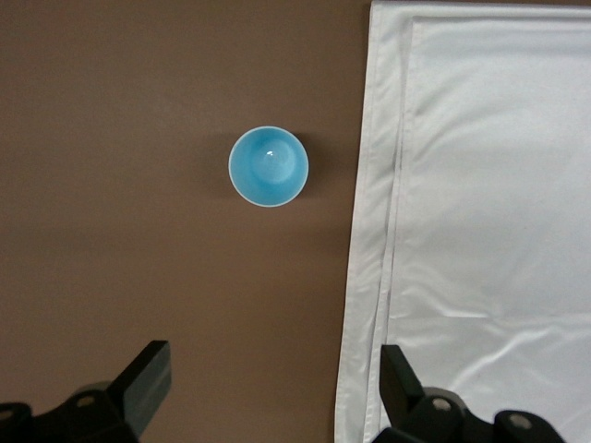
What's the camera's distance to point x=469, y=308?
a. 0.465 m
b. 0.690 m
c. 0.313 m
a
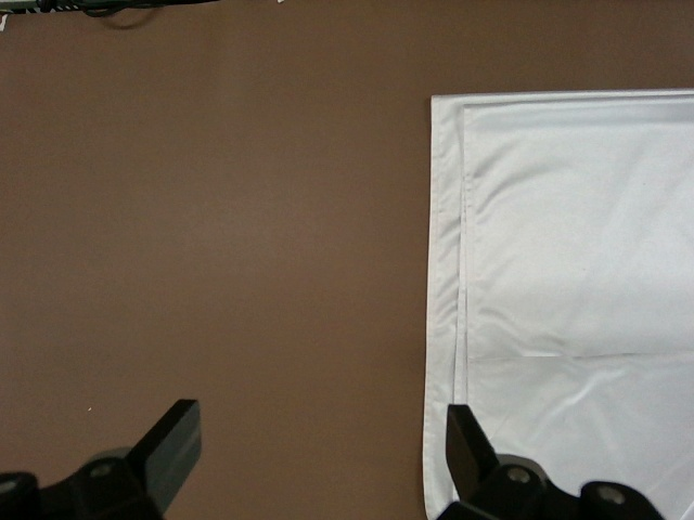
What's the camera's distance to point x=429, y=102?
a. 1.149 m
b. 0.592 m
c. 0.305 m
b
